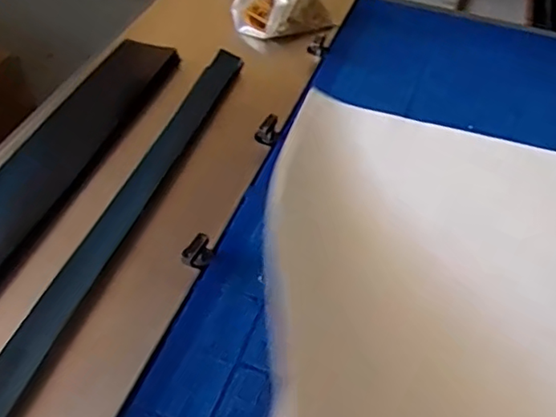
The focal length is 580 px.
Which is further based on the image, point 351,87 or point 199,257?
point 351,87

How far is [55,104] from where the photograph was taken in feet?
3.513

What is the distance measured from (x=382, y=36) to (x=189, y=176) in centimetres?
57.7

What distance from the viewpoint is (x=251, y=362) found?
756 mm

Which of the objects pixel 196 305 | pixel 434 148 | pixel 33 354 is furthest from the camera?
pixel 434 148

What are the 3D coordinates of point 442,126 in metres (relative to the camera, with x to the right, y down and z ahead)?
(0.309, -0.155, 1.083)

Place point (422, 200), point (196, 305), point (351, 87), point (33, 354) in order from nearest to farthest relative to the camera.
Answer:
point (33, 354), point (196, 305), point (422, 200), point (351, 87)

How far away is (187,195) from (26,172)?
0.245 metres

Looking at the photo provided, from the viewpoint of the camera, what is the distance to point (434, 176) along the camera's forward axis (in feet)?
3.164

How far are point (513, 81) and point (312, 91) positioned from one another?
0.431 m

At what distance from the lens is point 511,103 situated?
1130mm

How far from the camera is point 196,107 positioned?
3.486 ft

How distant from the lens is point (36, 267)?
2.925 ft

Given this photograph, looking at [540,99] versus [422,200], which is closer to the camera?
[422,200]

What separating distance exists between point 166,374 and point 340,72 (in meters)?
0.703

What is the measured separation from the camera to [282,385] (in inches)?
18.68

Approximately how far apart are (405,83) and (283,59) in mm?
256

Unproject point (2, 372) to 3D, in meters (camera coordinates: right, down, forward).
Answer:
(-0.339, 0.202, 0.711)

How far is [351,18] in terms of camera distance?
4.272 feet

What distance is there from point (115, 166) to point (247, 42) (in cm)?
40.2

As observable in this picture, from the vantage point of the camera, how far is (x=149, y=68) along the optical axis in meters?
1.076

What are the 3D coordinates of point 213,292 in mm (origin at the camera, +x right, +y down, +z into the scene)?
(-92, 120, 825)

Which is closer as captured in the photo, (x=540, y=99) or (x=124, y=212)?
(x=124, y=212)
